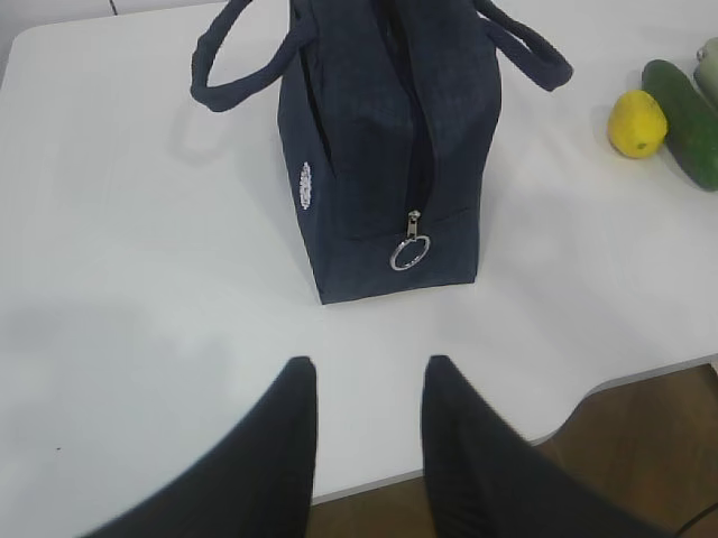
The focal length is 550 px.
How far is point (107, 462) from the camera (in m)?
0.353
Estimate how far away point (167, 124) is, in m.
0.533
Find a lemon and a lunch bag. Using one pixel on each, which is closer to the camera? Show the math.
Lemon: at (637, 122), depth ≈ 48.2 cm
Lunch bag: at (380, 145), depth ≈ 30.3 cm
Depths: 30.3 < 48.2
Closer to the camera: lunch bag
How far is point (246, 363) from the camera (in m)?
0.391
